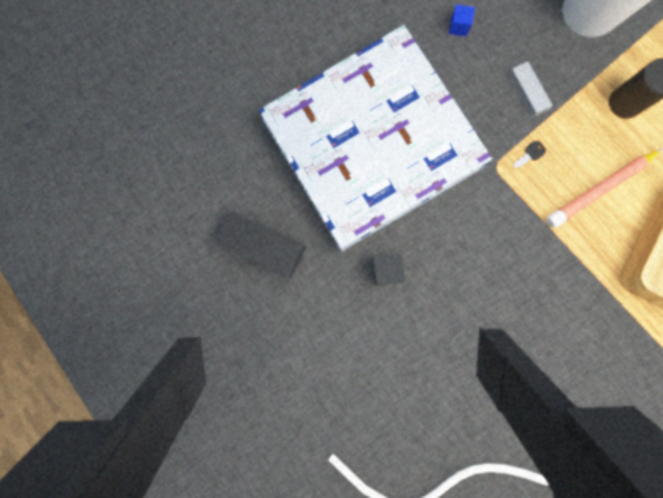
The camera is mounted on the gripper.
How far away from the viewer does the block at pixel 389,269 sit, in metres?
Around 0.394 m.
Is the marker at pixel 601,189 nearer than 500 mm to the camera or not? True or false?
True.
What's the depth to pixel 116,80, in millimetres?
458 mm or so.
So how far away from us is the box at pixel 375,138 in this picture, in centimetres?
I'd say 40.7 cm.
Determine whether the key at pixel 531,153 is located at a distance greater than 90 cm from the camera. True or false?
False.
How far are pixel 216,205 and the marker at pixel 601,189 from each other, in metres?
Best guess: 0.389 m.
